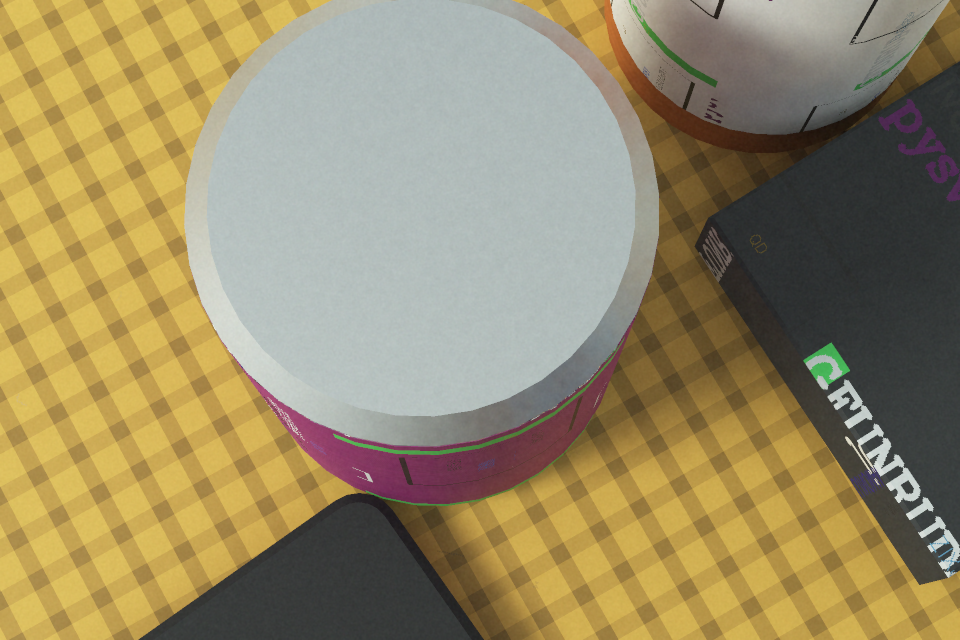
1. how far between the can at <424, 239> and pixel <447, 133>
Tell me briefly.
It's about 1.7 cm.
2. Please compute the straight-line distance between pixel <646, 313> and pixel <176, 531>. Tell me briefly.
About 10.6 cm.
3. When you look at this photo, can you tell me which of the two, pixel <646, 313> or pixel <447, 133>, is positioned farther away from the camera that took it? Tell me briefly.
Pixel <646, 313> sits farther back.
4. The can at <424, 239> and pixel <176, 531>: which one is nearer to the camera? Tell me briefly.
Pretty sure it's the can at <424, 239>.
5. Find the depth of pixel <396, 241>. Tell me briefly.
31.6 cm.
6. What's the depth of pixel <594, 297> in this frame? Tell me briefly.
The camera is 31.4 cm from pixel <594, 297>.
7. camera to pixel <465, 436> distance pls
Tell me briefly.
I'd say 31.4 cm.
